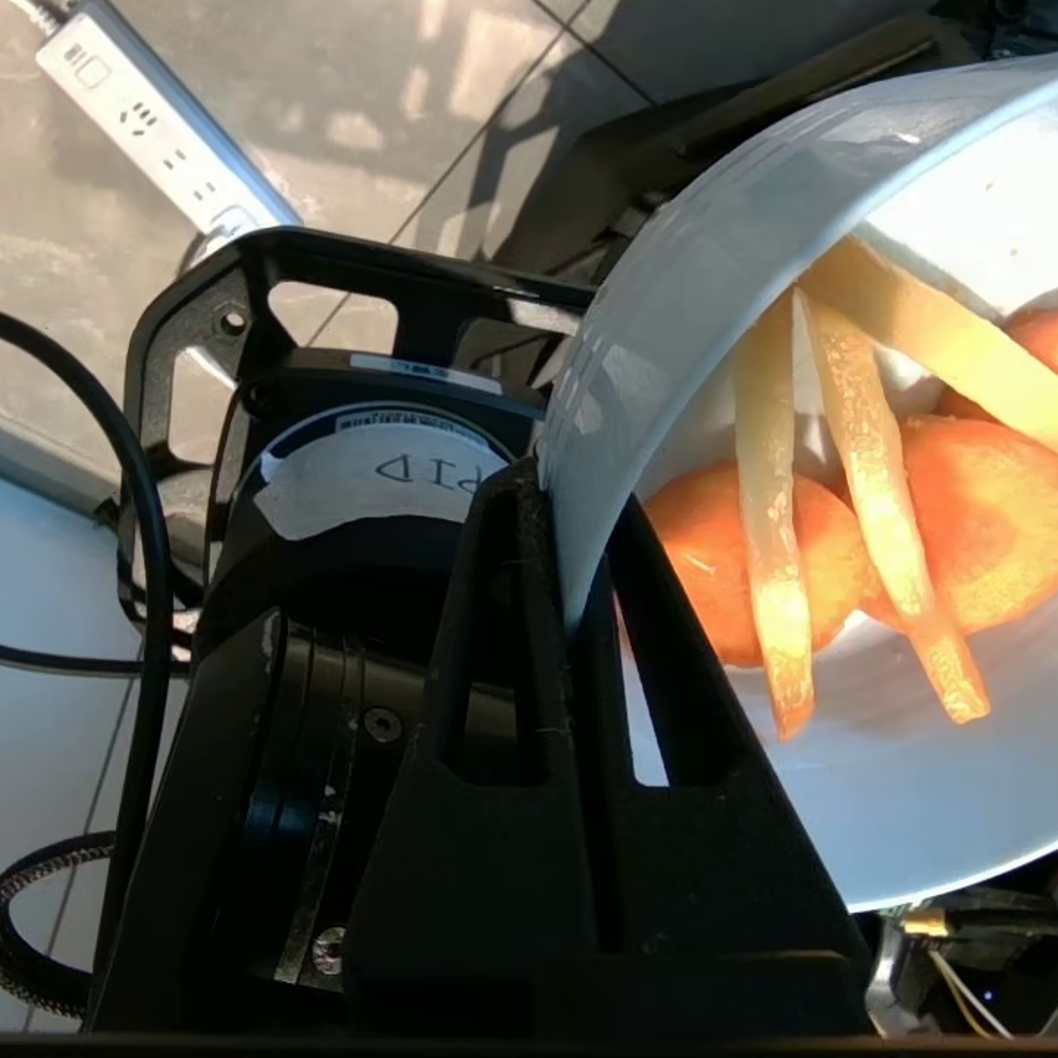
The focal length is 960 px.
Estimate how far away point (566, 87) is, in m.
0.677
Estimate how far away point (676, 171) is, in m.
0.495
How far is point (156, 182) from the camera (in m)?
0.712
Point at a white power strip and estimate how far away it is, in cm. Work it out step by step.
Location: (159, 119)
Opposite edges: (132, 162), (200, 101)
Size in pixels = √((200 - 132)² + (162 - 101)²) = 91 px
Physical size ≈ 6.6 cm
Distance = focal length × physical size / size in pixels = 960 × 6.6 / 91 = 69.6 cm
